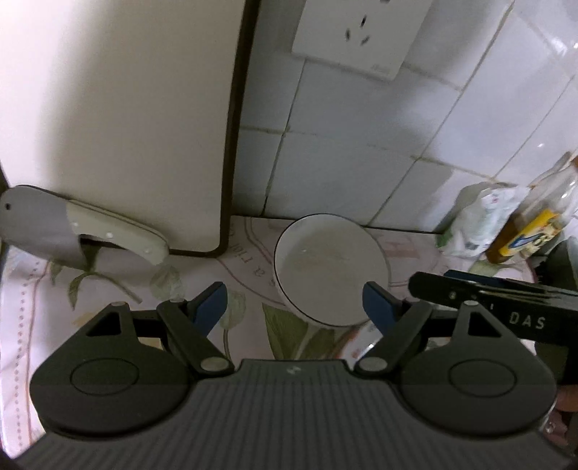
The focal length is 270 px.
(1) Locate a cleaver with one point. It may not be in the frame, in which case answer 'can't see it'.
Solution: (72, 231)
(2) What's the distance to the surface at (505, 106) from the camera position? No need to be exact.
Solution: 8 in
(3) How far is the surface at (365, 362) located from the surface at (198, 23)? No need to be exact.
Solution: 7 in
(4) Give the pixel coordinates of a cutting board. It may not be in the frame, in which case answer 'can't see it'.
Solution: (144, 126)
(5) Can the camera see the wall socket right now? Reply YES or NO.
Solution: YES
